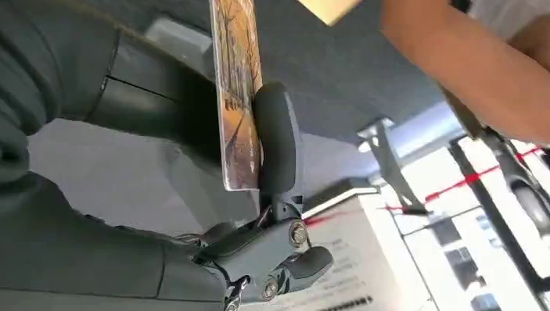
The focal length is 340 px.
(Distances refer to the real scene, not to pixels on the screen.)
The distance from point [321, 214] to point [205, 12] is 4.0 meters.
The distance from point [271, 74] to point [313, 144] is 1.5 meters.
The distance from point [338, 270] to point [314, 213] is 0.9 meters.
